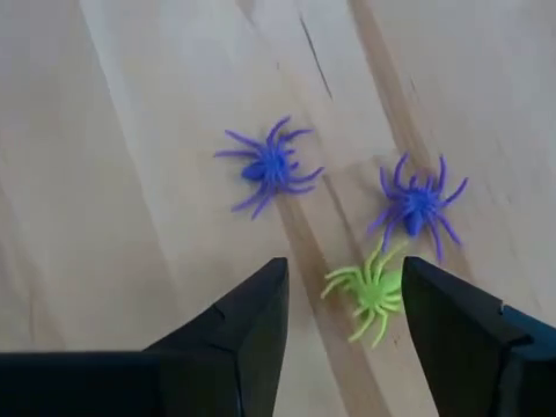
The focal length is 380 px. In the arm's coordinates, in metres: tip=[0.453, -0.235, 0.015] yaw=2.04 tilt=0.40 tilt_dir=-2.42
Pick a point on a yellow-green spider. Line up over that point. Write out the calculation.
Yellow-green spider: at (368, 293)
Going straight down, the gripper lands at: (351, 266)
Error right in the picture ~ 0.004 m
Error up in the picture ~ -0.009 m
Picture right, in the arm's axes = (cos(yaw), sin(yaw)) = (cos(2.04), sin(2.04)) = (-0.452, 0.892)
Picture up, in the arm's axes = (-sin(yaw), cos(yaw)) = (-0.892, -0.452)
Move = error right * picture right + error up * picture up = 0.004 * (-0.452, 0.892) + (-0.009) * (-0.892, -0.452) = (0.006, 0.008) m
Goal = tip + move = (0.453, -0.235) + (0.006, 0.008) = (0.459, -0.227) m
Distance to move = sqrt(0.006**2 + 0.008**2) = 0.010 m
Already lined up (within 0.02 m)? 0.010 < 0.02, so yes
